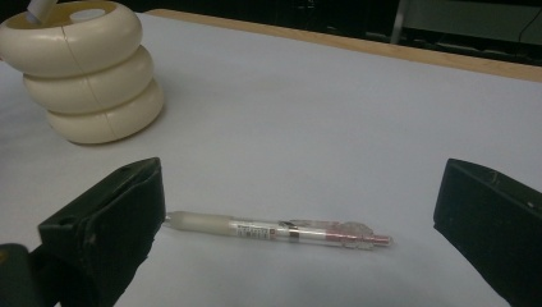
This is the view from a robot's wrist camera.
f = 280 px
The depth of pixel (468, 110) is 10 inches.
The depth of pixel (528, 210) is 2 inches.
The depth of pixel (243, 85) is 13 inches.
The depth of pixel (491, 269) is 3 inches.
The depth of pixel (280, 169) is 9 inches.
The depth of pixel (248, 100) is 12 inches.
